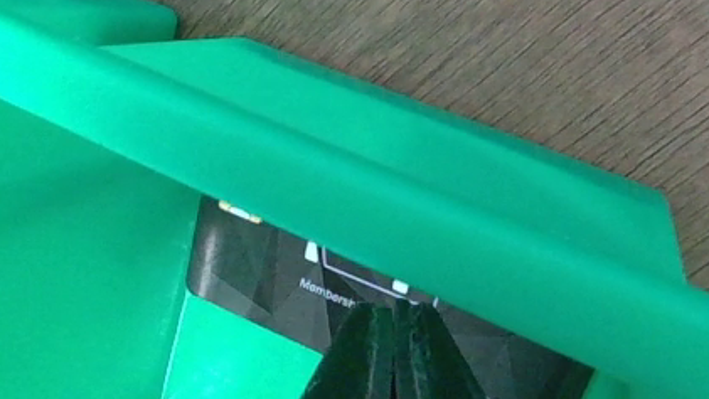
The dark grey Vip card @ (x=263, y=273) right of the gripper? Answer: no
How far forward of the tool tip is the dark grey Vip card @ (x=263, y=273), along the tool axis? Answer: about 4.6 cm
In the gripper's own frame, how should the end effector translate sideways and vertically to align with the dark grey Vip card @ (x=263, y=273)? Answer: 2.9 cm to the left, 2.5 cm down
